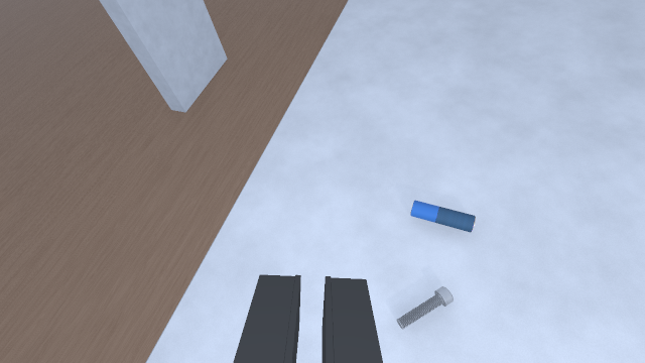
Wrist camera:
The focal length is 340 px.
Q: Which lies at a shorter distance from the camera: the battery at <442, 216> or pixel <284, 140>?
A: The battery at <442, 216>.
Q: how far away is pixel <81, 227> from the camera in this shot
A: 58.3 inches.
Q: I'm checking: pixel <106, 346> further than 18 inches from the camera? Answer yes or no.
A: Yes.
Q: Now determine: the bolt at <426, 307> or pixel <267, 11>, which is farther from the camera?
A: Pixel <267, 11>.
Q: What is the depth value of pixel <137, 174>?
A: 63.6 inches.
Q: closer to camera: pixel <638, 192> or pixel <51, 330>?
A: Pixel <638, 192>.
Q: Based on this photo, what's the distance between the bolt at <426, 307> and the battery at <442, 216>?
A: 3.0 inches.
